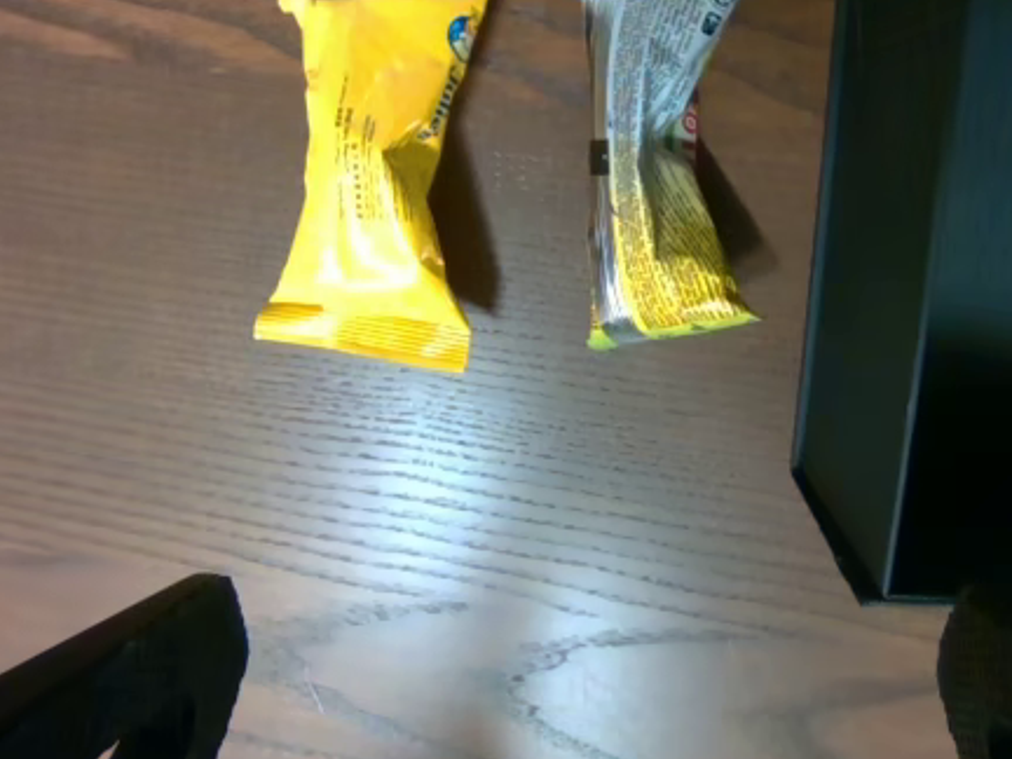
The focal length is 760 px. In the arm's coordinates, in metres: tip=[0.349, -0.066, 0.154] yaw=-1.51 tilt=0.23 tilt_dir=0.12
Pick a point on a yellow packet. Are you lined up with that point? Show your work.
Yellow packet: at (375, 172)
Spot straight below the gripper: (591, 344)
Gap right in the picture ≈ -0.059 m
Gap up in the picture ≈ 0.054 m
Picture right, in the arm's axes = (cos(yaw), sin(yaw)) = (cos(-1.51), sin(-1.51)) = (0.061, -0.998)
Picture up, in the arm's axes = (-sin(yaw), cos(yaw)) = (0.998, 0.061)
Move = gap right × picture right + gap up × picture up = -0.059 × (0.061, -0.998) + 0.054 × (0.998, 0.061) = (0.050, 0.062) m
Target = tip + move = (0.349, -0.066) + (0.050, 0.062) = (0.399, -0.004) m
Length of the move = √(0.050² + 0.062²) = 0.080 m
Lined up (within 0.02 m)? 0.080 ≥ 0.02, so no
